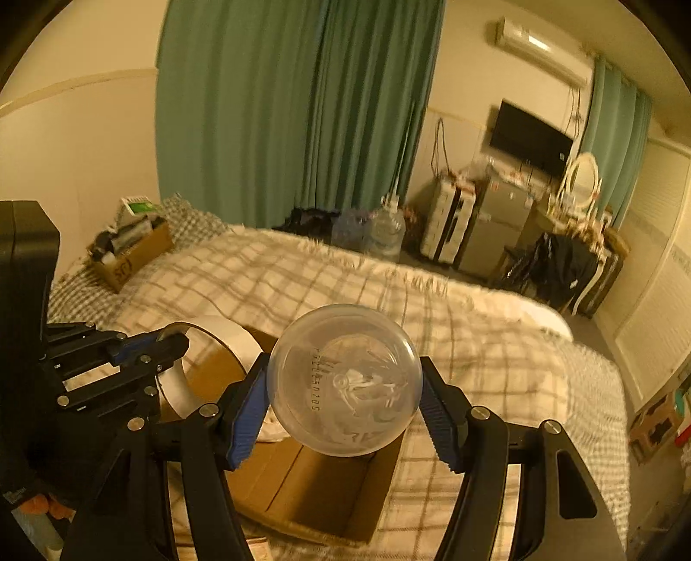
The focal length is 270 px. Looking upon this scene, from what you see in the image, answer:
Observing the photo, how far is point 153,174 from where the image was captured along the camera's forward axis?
0.685 metres

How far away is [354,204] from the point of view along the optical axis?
7.706ft

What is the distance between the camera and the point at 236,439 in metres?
0.064

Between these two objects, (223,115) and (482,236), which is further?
(482,236)

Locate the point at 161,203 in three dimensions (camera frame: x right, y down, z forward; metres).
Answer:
(-0.594, -0.278, 0.680)

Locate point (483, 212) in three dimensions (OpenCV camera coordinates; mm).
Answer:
(993, -550, 1670)

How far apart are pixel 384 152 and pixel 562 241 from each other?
5.213ft

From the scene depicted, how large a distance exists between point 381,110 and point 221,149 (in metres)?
1.390

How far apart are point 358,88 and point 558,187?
1898mm

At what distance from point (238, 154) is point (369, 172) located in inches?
47.93

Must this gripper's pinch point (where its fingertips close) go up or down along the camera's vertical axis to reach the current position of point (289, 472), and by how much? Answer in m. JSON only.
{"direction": "down", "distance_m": 0.184}

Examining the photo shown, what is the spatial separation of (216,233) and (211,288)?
281 millimetres

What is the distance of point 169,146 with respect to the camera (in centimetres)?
75.6

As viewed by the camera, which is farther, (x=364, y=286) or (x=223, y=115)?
(x=223, y=115)

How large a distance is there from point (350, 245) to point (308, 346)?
1842 millimetres

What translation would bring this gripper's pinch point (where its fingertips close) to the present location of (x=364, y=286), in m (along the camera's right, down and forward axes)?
(0.037, -0.042, 0.407)

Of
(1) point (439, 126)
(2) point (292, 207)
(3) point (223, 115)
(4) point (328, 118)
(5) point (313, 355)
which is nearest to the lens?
(5) point (313, 355)

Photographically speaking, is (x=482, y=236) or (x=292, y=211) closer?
(x=482, y=236)

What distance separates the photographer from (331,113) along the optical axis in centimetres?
190.2

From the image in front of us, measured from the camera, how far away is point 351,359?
0.311ft

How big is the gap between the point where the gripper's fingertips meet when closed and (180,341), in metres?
0.120

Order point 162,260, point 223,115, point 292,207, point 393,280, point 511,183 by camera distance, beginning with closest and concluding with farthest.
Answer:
point 162,260, point 393,280, point 223,115, point 511,183, point 292,207

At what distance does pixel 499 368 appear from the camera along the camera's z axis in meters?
0.348

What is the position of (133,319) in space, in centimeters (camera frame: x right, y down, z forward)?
(-33.9, 4.8, 32.4)

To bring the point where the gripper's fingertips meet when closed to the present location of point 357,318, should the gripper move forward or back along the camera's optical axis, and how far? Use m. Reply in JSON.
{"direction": "back", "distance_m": 0.028}

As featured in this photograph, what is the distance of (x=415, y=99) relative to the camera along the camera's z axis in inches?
66.97

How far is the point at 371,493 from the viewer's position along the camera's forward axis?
215mm
